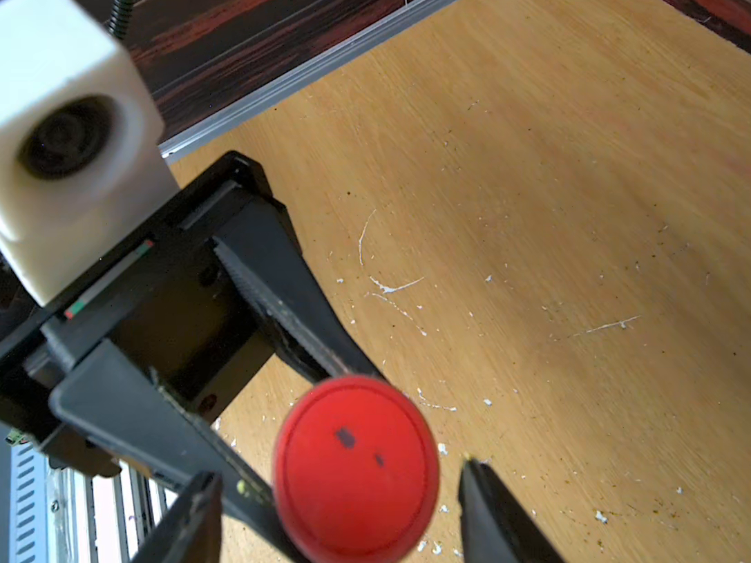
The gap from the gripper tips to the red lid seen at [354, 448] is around 0.4 in.
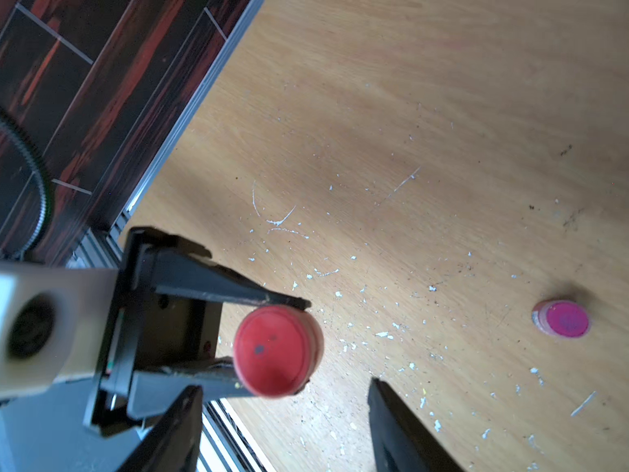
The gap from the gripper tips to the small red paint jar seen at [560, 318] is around 12.2 in.
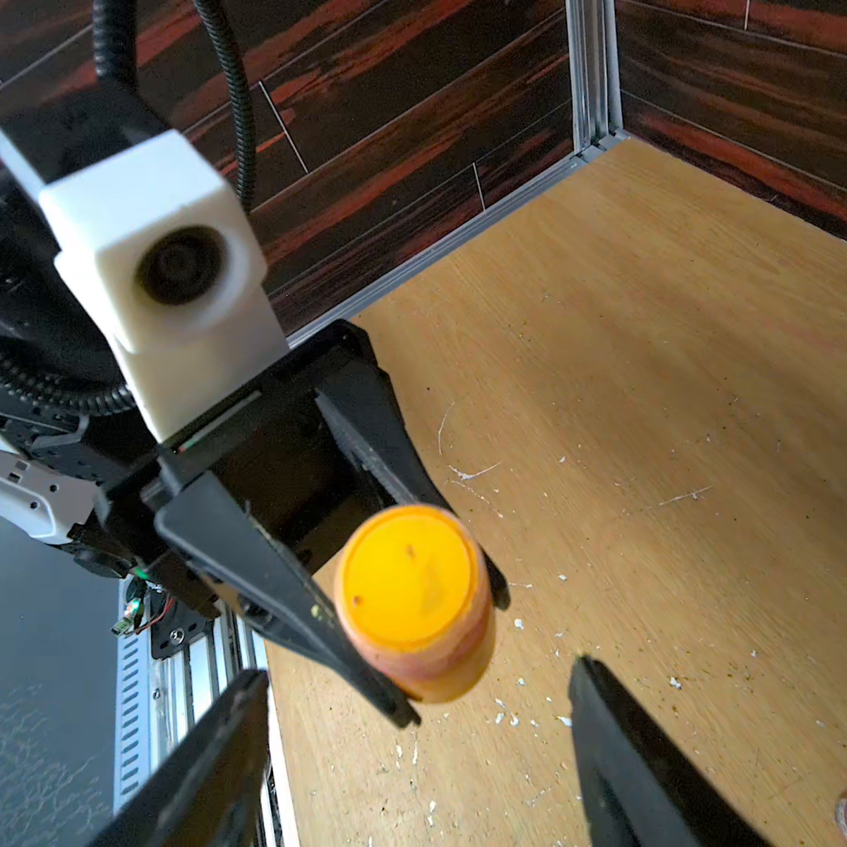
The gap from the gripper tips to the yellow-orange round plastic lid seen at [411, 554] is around 1.0 in.
